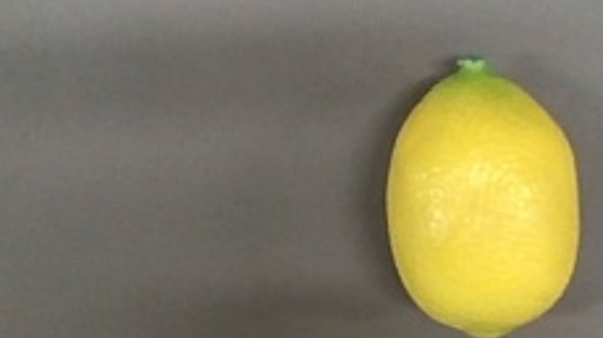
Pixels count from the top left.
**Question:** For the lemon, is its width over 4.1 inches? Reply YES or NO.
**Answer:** NO

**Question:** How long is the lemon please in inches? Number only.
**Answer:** 3.6

